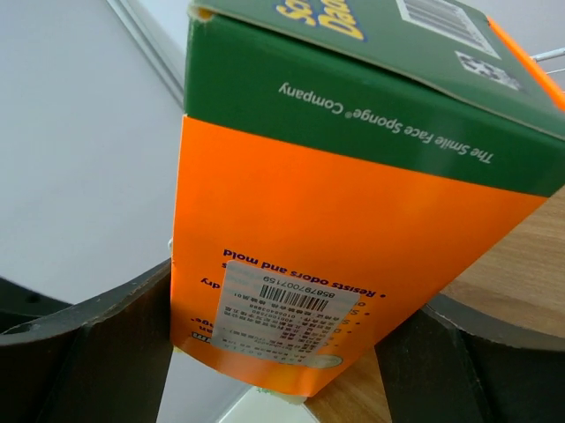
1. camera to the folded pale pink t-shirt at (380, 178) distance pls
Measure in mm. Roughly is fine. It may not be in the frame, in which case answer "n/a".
n/a
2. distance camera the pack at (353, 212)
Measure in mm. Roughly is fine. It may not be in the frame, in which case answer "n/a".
Approximately 68 millimeters.
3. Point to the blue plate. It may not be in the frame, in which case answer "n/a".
n/a
